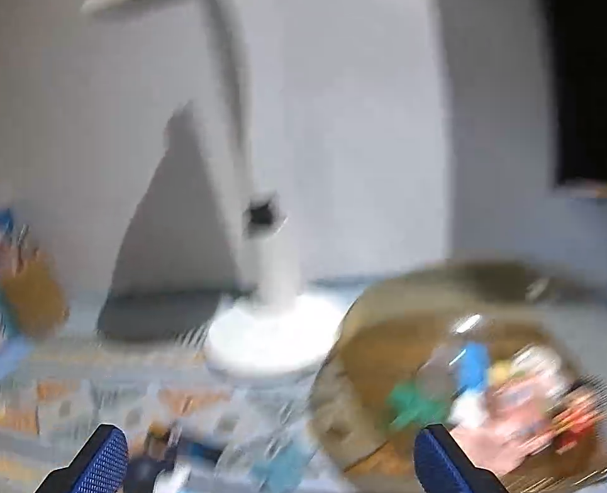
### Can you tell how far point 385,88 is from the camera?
0.405 meters

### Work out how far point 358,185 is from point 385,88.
0.120 meters

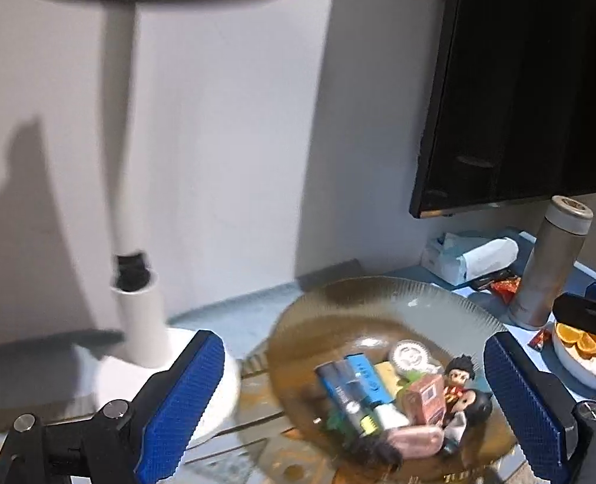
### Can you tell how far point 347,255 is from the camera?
0.510 meters

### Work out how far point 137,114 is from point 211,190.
0.115 meters

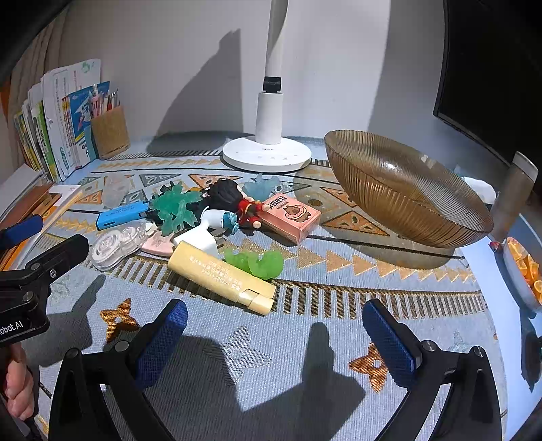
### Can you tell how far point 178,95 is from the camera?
0.359 meters

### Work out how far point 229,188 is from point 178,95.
0.373 meters

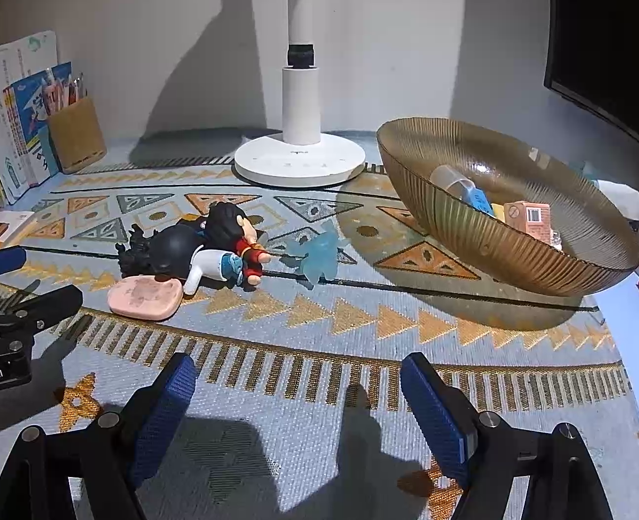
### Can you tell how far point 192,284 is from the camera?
0.180 meters

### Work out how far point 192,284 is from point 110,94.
0.481 meters

